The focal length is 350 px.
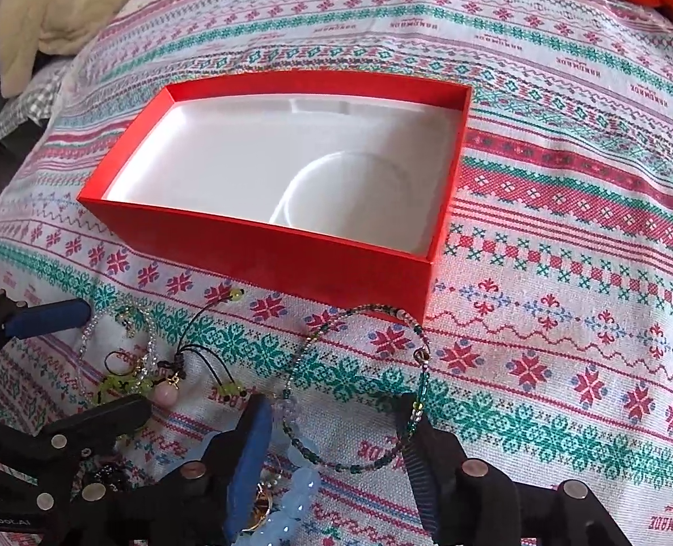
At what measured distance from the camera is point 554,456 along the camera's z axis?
0.338ft

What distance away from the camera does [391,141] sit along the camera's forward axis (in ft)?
0.474

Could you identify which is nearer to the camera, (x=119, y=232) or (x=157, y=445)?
(x=157, y=445)

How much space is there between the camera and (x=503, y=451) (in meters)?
0.108

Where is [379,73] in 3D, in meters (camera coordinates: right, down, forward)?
(0.019, -0.093, 0.142)

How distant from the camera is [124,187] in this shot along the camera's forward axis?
0.168m

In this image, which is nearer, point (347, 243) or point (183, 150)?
point (347, 243)

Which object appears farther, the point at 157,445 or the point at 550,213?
the point at 550,213

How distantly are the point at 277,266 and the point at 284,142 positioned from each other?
0.214ft

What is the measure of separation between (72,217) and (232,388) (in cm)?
19.6

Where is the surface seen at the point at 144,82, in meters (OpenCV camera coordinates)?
(-0.191, -0.200, 0.276)

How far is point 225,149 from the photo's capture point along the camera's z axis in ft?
0.549

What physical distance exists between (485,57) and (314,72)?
15.4 cm

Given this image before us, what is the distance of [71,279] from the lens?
0.186 m

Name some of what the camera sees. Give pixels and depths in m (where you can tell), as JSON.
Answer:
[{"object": "red box", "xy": [289, 260], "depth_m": 0.127}, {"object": "pale blue bracelet", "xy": [289, 492]}, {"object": "yellow-green beads", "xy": [119, 382], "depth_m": 0.152}, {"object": "bedspread", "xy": [601, 328], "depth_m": 0.123}, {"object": "thin green bead bracelet", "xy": [363, 385]}]

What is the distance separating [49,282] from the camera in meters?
0.189

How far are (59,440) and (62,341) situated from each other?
0.113m

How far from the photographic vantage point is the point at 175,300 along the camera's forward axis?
170mm
